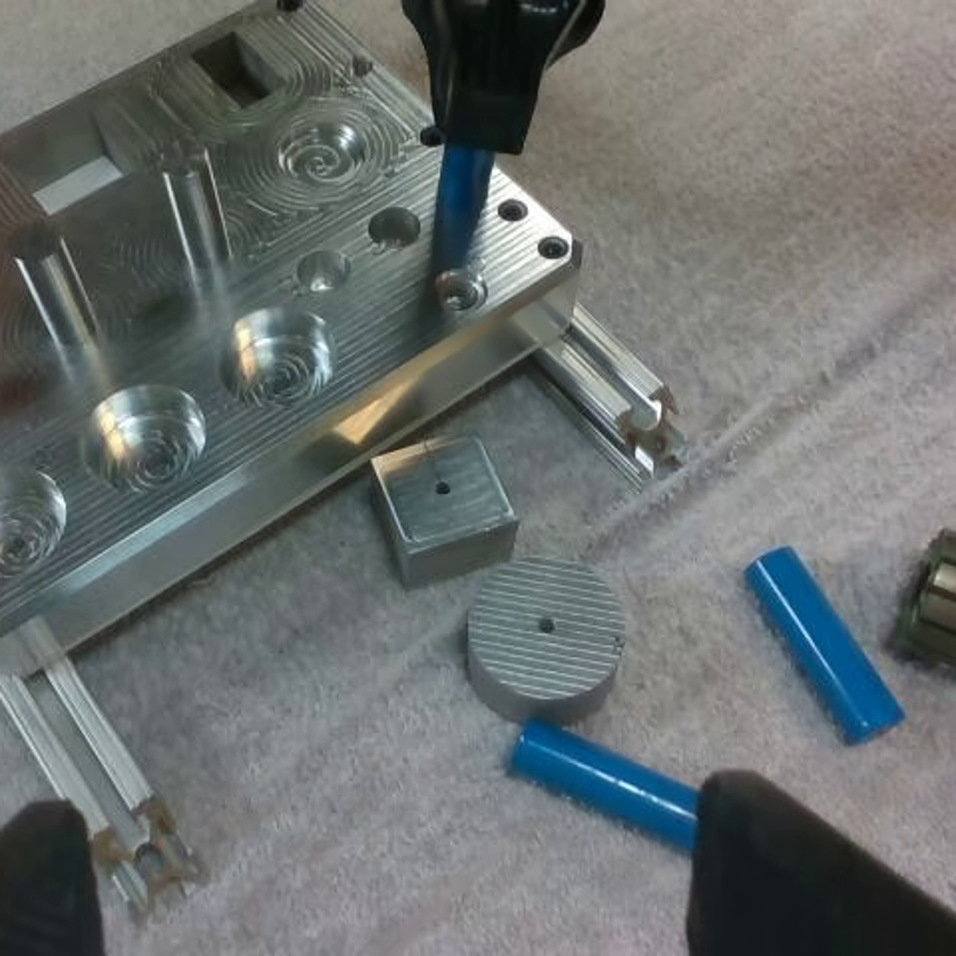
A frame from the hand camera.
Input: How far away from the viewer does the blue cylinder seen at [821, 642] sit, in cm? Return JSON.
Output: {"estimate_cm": 38.7}
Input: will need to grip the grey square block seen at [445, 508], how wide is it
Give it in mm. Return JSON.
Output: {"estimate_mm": 41}
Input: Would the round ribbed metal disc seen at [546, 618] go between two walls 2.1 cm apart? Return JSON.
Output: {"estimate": false}
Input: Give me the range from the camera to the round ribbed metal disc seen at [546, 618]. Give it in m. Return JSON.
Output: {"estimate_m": 0.382}
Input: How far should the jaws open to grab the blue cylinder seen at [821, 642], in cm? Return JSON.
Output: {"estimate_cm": 1.8}
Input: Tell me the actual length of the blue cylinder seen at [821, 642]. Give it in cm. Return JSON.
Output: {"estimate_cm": 6.5}
